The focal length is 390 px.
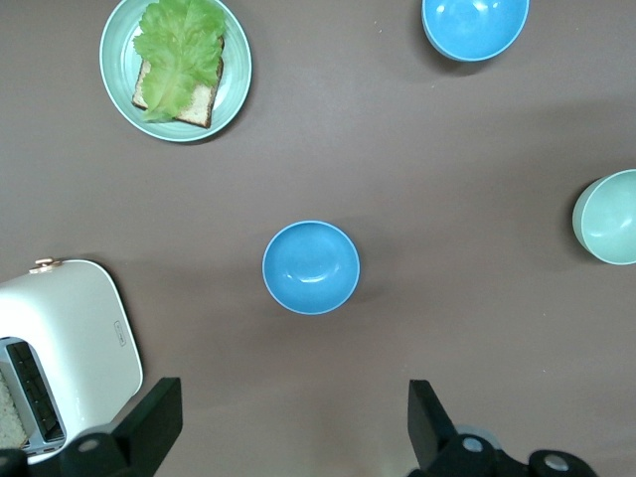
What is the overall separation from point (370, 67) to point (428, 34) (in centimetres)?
8.6

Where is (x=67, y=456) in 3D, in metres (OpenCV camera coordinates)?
(-0.066, 0.056, 0.100)

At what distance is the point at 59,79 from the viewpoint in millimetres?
530

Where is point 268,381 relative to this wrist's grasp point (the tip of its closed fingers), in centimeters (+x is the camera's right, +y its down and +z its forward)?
(-7.4, 16.2, 45.8)

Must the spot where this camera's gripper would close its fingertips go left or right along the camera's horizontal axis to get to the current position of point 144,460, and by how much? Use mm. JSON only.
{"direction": "left", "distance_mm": 45}

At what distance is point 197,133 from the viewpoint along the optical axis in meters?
0.537

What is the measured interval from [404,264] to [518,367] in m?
0.262

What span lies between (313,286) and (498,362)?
1.085 feet

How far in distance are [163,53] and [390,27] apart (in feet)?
1.006

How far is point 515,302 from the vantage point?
0.608 metres

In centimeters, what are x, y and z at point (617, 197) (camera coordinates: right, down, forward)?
(44.5, -6.8, 57.3)

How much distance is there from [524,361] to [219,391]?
0.501m

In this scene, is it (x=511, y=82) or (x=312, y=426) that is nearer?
(x=511, y=82)

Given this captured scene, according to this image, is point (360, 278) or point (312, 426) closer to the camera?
point (360, 278)

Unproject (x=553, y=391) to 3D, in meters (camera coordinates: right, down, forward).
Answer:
(0.388, 0.248, 0.638)

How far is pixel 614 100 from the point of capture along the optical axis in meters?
0.555

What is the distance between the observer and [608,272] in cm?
60.4

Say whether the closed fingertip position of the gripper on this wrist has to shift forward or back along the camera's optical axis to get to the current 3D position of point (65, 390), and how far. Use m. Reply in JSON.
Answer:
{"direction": "forward", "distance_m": 0.272}

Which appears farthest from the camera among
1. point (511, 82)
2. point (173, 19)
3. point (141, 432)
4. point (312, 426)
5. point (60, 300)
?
point (312, 426)

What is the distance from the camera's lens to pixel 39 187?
55.5 cm

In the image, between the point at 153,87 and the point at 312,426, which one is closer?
the point at 153,87

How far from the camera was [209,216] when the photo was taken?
1.870 ft

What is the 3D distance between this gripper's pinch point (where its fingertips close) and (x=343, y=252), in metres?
0.402

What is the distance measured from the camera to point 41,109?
1.758ft

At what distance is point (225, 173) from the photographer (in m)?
0.559

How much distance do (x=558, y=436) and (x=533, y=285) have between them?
0.280m

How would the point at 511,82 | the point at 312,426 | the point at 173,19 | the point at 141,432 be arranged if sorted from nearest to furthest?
the point at 141,432, the point at 173,19, the point at 511,82, the point at 312,426
